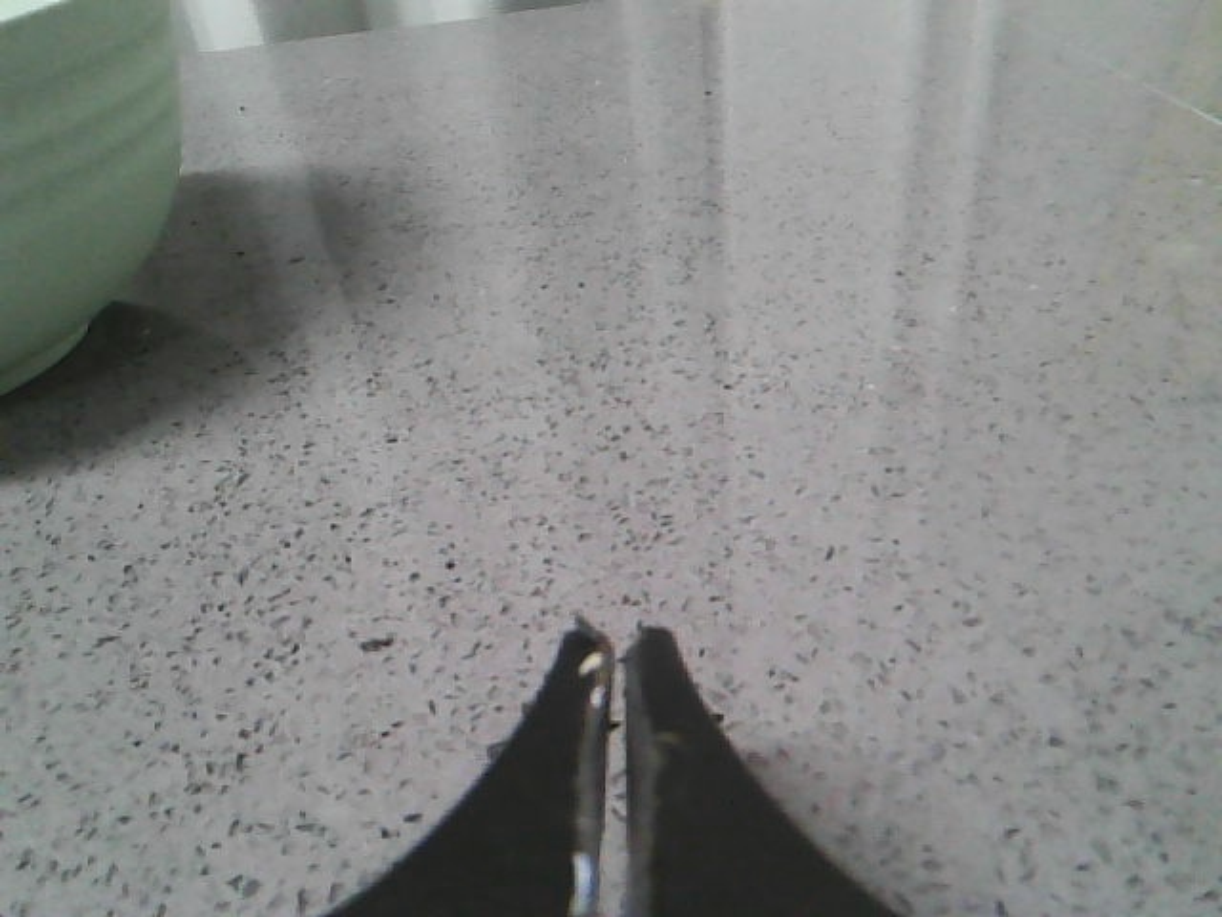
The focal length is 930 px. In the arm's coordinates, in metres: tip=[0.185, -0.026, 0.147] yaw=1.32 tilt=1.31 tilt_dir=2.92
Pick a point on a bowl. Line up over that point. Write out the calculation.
Bowl: at (90, 144)
Going straight down, the gripper lands at: (656, 851)
Offset right in the image: about -0.112 m
Offset up in the image: about 0.140 m
Image right, in the arm's axes = (cos(yaw), sin(yaw)) = (cos(1.32), sin(1.32)) = (0.248, 0.969)
Image up, in the arm's axes = (-sin(yaw), cos(yaw)) = (-0.969, 0.248)
Move = offset right * image right + offset up * image up = -0.112 * (0.248, 0.969) + 0.140 * (-0.969, 0.248) = (-0.163, -0.074) m
New position = tip + move = (0.185, -0.026) + (-0.163, -0.074) = (0.022, -0.100) m
Length of the move = sqrt((-0.163)^2 + (-0.074)^2) = 0.179 m
Lined up to begin with (within 0.02 m)? 0.179 >= 0.02, so no
